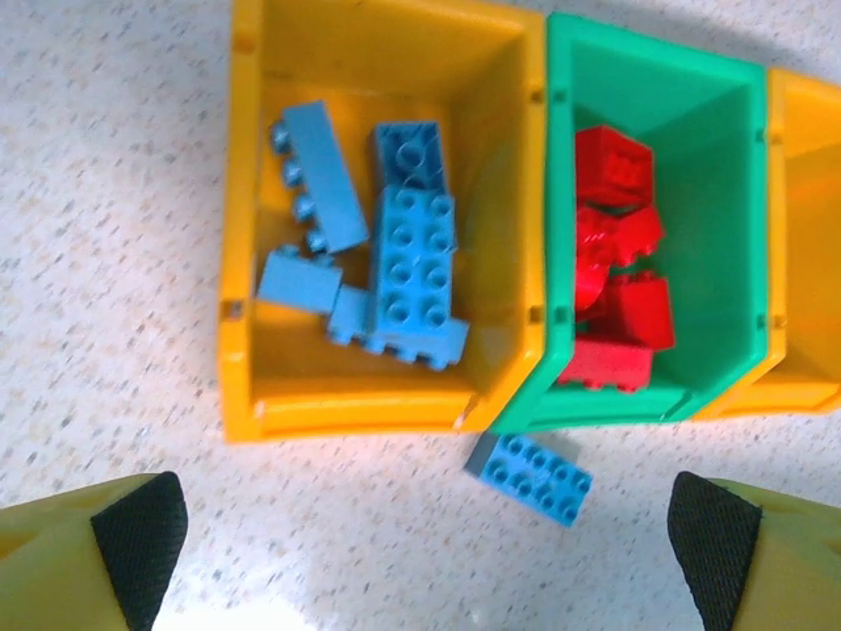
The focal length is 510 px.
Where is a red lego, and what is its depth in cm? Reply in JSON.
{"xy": [614, 167], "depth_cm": 26.0}
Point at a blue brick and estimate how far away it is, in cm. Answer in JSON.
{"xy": [513, 463], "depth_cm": 26.4}
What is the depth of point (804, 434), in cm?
36.0
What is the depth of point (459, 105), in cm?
26.0
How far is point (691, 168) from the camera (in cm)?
27.0
